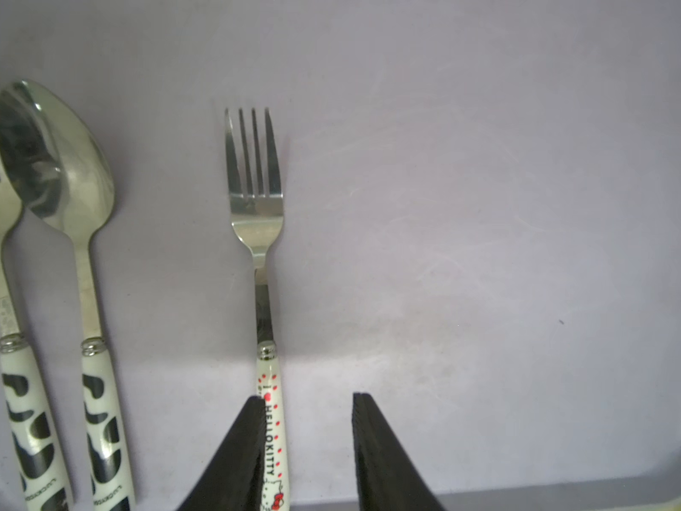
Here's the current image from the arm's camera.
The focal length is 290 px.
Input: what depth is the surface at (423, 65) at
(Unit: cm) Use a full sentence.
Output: Along the camera's viewing axis, the surface at (423, 65) is 13.3 centimeters out.
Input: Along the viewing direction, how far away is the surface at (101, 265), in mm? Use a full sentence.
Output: From the viewpoint of this photo, the surface at (101, 265) is 117 millimeters away.
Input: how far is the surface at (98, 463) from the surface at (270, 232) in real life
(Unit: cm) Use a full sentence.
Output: The straight-line distance between the surface at (270, 232) and the surface at (98, 463) is 12.2 centimeters.
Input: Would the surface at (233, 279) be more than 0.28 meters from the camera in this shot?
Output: No
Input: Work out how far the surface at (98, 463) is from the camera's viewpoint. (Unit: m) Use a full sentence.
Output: The surface at (98, 463) has a depth from the camera of 0.117 meters.
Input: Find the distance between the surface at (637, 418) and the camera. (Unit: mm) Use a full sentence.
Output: The surface at (637, 418) lies at roughly 184 millimeters from the camera.
